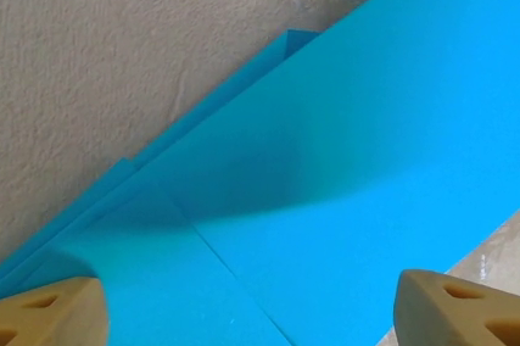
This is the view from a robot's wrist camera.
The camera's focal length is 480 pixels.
The gripper must shift which way to line up with the paper plane at pixel <370, 160>, left or right? Format: JSON
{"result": "right"}
how far is the paper plane at pixel <370, 160> in front of gripper along the direction its pointing
(Unit: centimetres) Format: JSON
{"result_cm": 3.3}
To aim straight at the paper plane at pixel <370, 160>, how far up or down in the gripper frame should the gripper travel? (Unit: centimetres) Format: JSON Count down as positive.
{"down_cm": -1.1}
